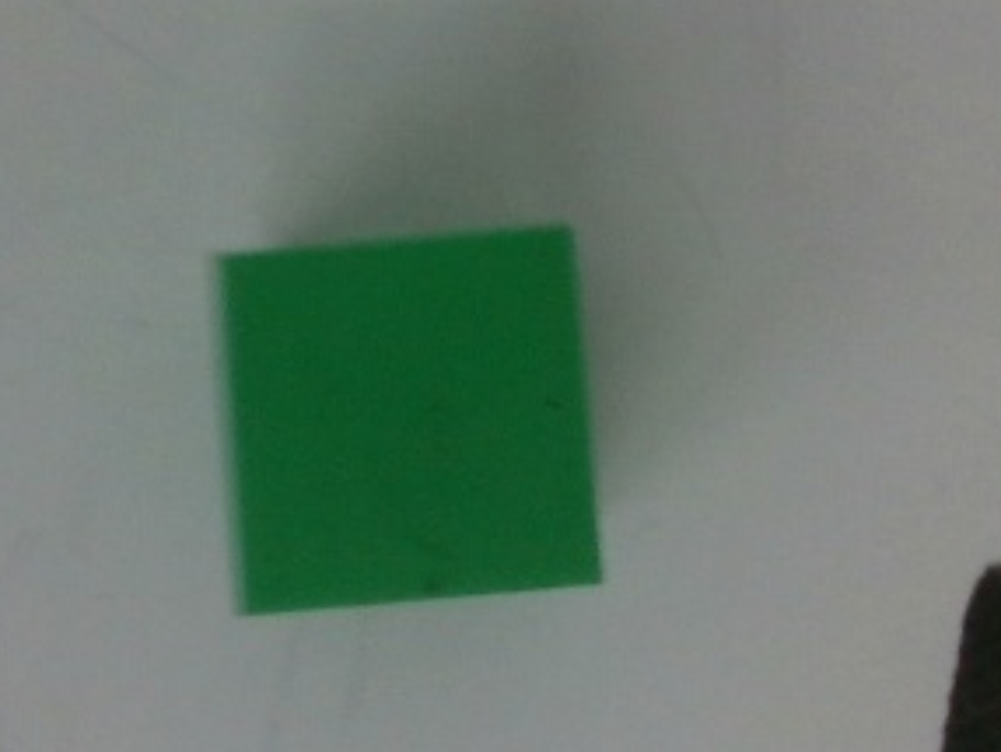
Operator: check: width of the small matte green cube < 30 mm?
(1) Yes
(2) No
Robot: (2)
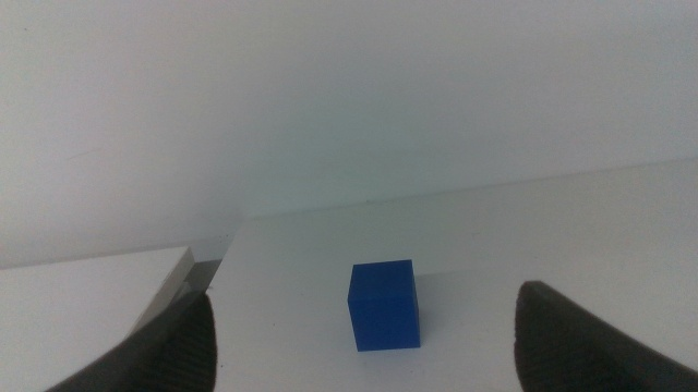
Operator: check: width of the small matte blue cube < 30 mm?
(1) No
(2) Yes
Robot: (1)
